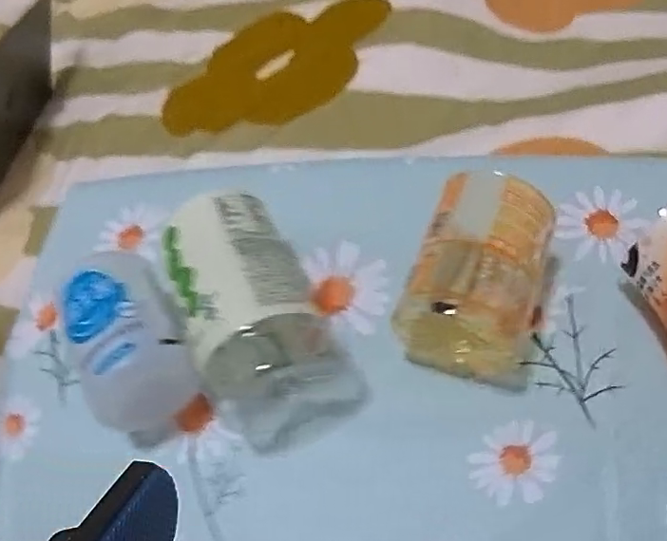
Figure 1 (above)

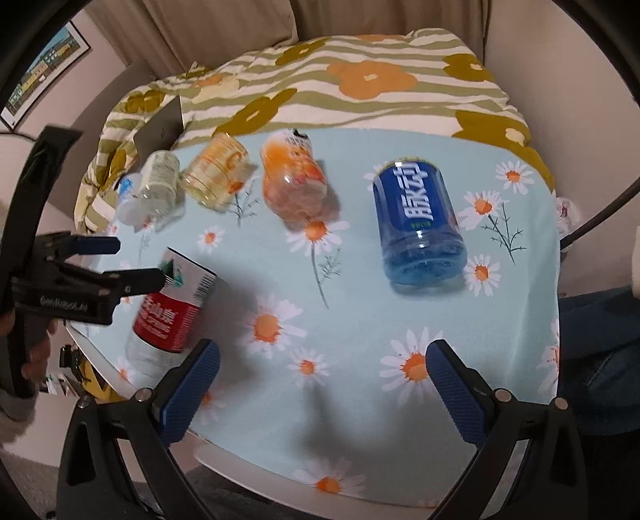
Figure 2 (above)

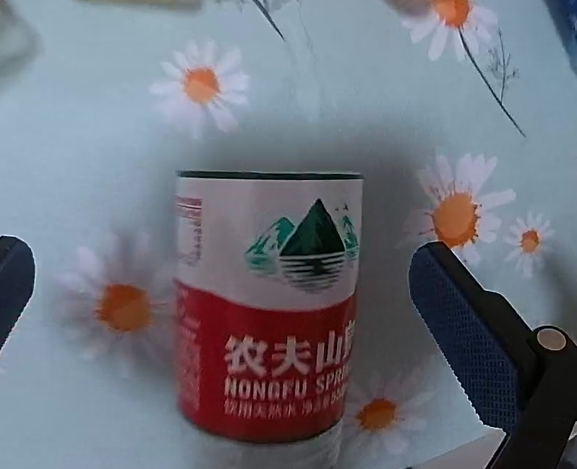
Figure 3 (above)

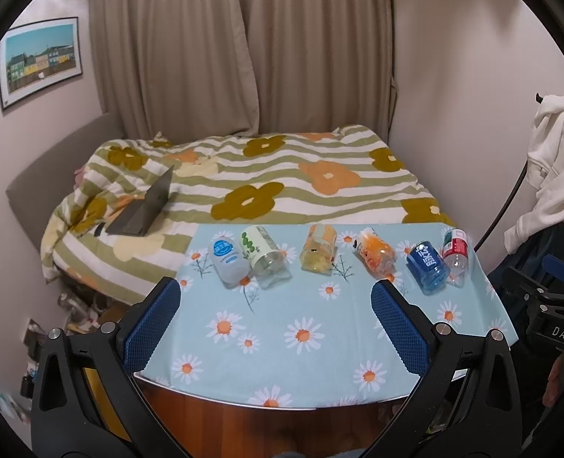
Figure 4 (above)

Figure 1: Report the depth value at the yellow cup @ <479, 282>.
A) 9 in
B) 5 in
A

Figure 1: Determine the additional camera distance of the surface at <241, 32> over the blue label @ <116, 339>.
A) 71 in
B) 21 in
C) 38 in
B

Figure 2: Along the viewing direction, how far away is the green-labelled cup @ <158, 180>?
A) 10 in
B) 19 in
A

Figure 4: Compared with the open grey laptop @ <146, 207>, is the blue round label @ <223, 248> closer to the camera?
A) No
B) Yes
B

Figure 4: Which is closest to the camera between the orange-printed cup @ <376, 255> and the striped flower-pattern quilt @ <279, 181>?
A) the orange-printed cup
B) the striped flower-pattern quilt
A

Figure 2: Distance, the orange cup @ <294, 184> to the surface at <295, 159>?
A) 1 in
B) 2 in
A

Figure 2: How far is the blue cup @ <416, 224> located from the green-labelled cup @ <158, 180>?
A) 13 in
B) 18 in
A

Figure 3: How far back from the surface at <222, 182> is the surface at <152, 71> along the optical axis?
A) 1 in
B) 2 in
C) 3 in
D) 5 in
B

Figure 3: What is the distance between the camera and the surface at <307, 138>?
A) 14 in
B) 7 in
B

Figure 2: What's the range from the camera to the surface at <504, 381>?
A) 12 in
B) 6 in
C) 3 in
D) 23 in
B

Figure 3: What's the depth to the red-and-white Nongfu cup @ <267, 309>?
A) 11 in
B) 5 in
B

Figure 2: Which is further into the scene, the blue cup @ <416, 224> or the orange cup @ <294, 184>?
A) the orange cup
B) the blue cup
A

